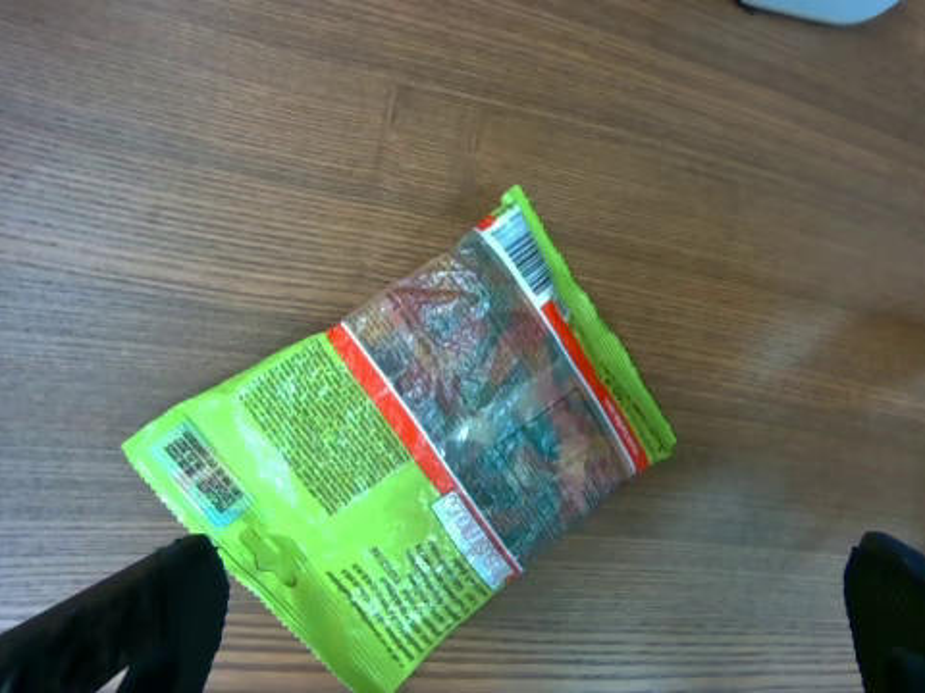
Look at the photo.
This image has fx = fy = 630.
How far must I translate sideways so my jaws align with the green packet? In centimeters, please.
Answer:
left 5.2 cm
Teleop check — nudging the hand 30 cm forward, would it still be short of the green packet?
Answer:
no
